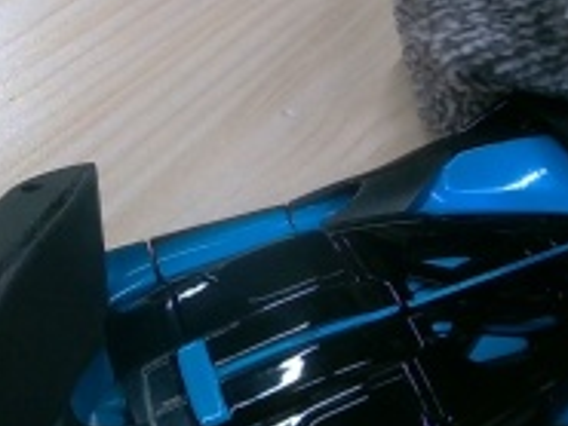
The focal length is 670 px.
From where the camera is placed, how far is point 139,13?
7.31 inches

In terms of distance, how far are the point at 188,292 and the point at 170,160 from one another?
7.0 cm

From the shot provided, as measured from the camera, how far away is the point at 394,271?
8.9 cm

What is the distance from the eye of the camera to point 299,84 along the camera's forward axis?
0.173 meters

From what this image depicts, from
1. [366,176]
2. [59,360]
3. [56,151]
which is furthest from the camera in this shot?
[56,151]

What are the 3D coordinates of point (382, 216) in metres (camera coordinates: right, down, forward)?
(0.014, 0.000, 0.097)

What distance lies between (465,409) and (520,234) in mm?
28

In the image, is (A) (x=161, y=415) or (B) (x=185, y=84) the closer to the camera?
(A) (x=161, y=415)

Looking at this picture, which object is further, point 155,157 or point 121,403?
point 155,157

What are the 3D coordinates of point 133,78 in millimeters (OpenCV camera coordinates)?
(-39, -35, 170)

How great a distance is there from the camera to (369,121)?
0.166 m

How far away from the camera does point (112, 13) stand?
185 mm

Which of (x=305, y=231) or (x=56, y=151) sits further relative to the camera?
(x=56, y=151)

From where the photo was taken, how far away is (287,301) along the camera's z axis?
3.39 inches

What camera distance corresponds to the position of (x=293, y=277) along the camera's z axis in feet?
0.293

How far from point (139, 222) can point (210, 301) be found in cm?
6.1

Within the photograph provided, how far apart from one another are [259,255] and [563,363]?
42 mm

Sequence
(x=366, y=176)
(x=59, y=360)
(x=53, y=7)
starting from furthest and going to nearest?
(x=53, y=7) > (x=366, y=176) > (x=59, y=360)

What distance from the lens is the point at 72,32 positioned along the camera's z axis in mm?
179

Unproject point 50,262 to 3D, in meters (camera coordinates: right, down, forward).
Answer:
(-0.027, 0.006, 0.078)

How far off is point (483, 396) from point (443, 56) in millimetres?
57

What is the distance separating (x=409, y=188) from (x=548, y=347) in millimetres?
30

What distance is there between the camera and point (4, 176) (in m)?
0.149
